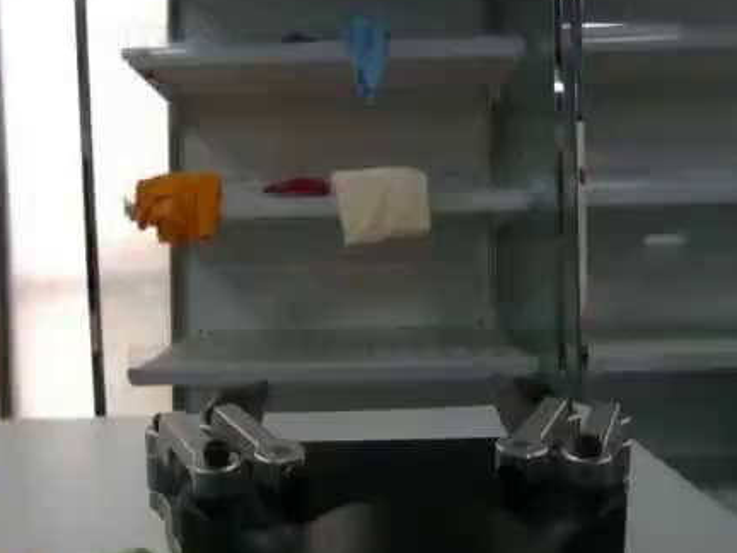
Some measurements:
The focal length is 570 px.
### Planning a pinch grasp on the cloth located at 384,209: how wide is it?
approximately 0.19 metres

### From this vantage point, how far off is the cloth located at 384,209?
approximately 1.21 metres

